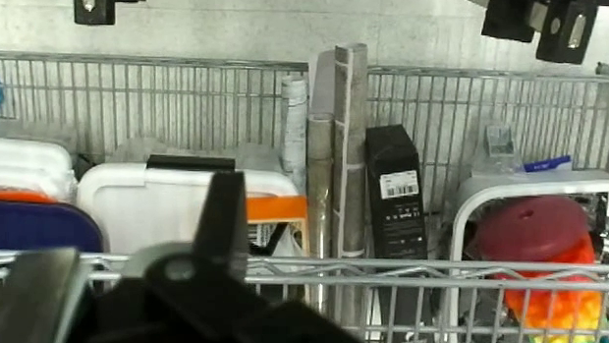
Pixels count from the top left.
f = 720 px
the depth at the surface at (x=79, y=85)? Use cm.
114.2
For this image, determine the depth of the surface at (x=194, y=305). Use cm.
10.7
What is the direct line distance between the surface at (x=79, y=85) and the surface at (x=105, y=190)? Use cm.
27.5
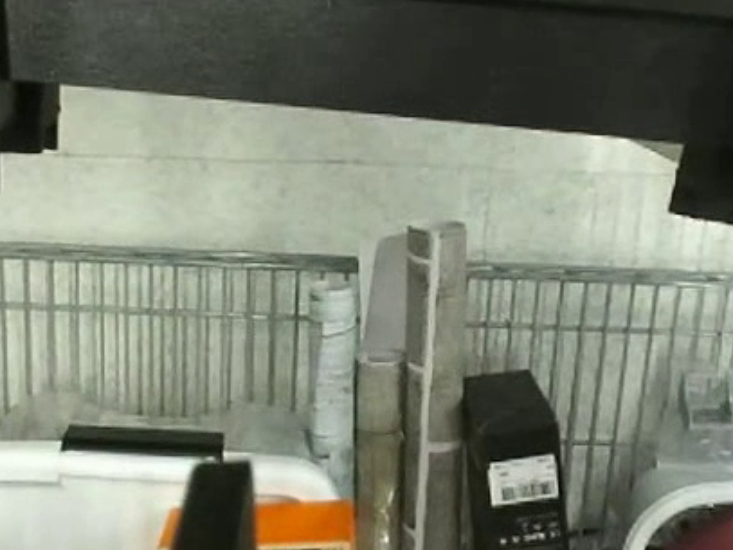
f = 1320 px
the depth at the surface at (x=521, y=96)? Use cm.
42.9
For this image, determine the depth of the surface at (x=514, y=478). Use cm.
100.6
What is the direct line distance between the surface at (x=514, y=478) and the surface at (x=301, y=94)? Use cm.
63.1
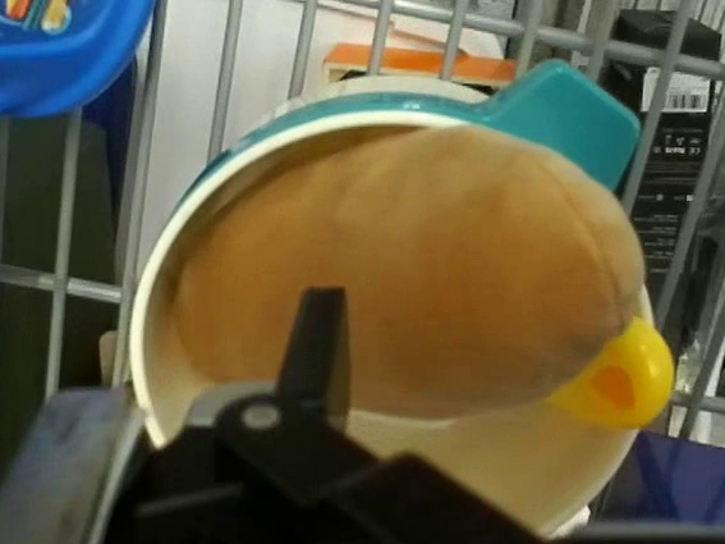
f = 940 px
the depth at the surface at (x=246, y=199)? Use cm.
21.6
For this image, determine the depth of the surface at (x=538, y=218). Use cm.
16.3
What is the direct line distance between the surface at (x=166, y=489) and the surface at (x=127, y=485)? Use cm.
0.8
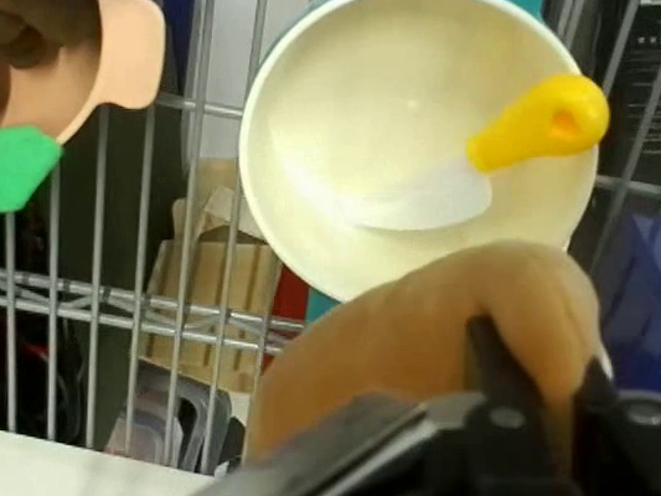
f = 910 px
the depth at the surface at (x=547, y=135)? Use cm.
29.5
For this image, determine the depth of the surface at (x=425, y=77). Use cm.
33.3
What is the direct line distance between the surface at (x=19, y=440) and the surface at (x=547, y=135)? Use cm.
31.7
